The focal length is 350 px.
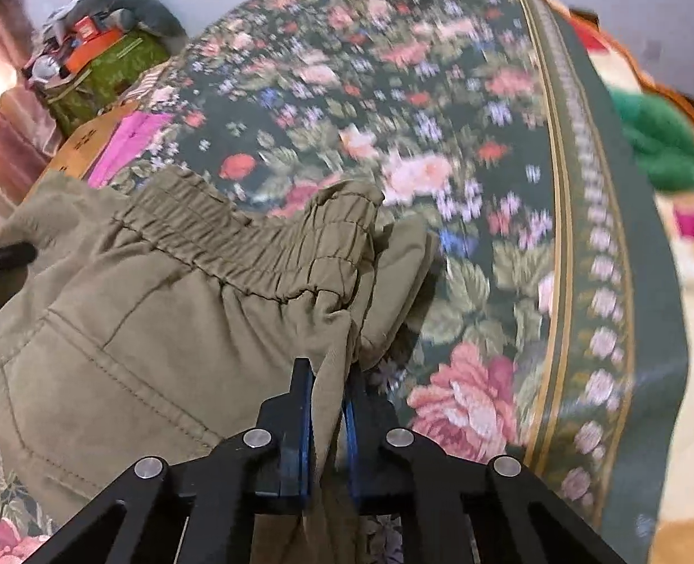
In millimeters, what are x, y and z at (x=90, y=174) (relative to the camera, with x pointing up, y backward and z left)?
(178, -432, 410)

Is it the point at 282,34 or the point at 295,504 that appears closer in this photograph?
the point at 295,504

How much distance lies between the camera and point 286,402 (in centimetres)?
9.1

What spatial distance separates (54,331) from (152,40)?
1.75m

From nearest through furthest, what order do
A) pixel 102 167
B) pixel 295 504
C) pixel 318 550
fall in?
pixel 295 504 → pixel 318 550 → pixel 102 167

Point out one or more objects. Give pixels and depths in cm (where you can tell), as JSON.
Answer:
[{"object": "elastic waistband", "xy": [242, 246], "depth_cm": 17.4}, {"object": "green blanket", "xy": [664, 139]}]

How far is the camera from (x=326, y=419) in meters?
0.09

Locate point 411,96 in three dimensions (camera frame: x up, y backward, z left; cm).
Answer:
(17.8, -29.8, -6.5)

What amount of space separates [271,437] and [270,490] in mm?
14

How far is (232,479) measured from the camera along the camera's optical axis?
2.37 inches

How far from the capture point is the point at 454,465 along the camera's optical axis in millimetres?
69

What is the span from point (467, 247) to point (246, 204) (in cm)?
15.3

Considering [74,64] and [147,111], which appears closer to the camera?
[147,111]

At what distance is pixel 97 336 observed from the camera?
12.5 centimetres

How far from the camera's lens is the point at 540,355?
0.12 metres

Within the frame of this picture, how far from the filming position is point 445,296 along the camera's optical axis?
0.531ft

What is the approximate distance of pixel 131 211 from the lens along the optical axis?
171mm

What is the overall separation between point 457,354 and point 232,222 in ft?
0.44
